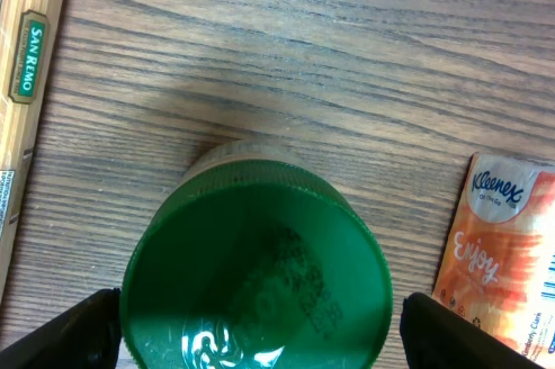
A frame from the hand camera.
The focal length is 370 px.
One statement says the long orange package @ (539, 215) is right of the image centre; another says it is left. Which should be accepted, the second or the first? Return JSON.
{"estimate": "the first"}

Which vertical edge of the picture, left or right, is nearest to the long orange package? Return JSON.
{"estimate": "right"}

